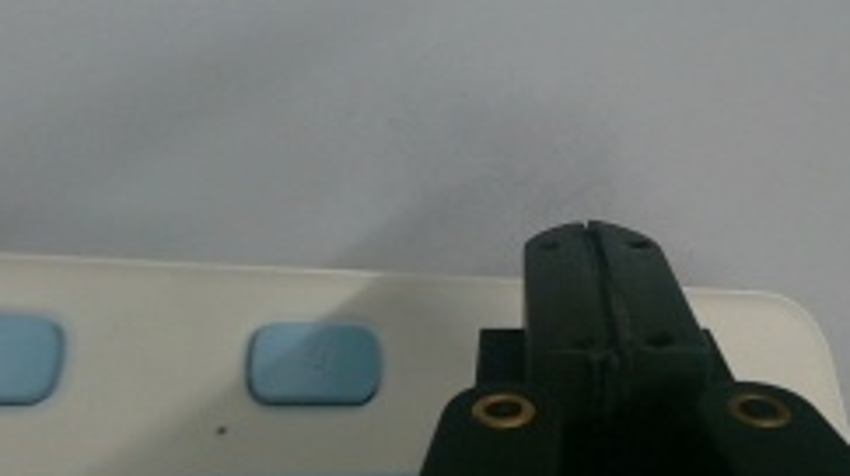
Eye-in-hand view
How far does the pale blue switch at pixel column 309, row 358 extend at its longest? [m] Roughly is fine.
Answer:
0.02 m
What's the grasp width for the pale blue switch at pixel column 309, row 358? [m] Roughly is fine.
Answer:
0.01 m
How far is it from the power strip at pixel column 152, row 439 over to the pale blue switch at pixel column 309, row 358?
a: 0.02 m
b: 0.05 m
Answer:
a
